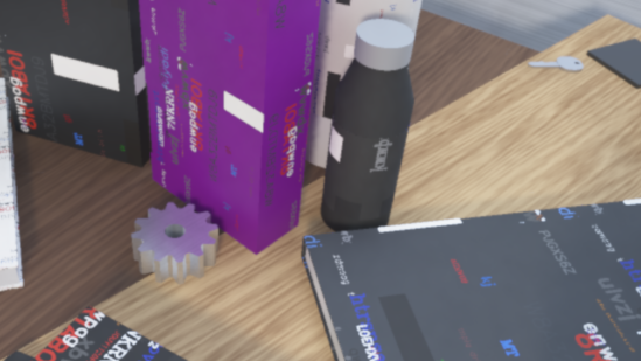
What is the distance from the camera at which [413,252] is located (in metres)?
0.42

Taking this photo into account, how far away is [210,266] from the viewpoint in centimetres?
42.4

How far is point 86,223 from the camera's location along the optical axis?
0.44 metres

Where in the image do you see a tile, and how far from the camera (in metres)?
(636,63), 0.640 metres

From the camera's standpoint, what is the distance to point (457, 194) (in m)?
0.49

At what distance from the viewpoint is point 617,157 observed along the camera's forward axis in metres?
0.54

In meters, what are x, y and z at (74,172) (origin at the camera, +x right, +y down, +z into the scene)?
(-0.160, -0.005, 0.477)

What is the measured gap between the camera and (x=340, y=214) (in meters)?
0.45

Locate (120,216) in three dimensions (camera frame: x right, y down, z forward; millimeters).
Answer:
(-122, 22, 449)

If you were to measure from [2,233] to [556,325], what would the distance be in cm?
30.4

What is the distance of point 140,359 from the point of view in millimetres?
336

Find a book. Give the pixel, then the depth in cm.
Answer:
(524, 339), 38.4 cm

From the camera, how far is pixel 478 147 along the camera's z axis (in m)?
0.54

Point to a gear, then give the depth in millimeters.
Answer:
(175, 243), 411 millimeters

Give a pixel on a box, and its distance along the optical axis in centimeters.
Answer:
(228, 70), 37.2 centimeters
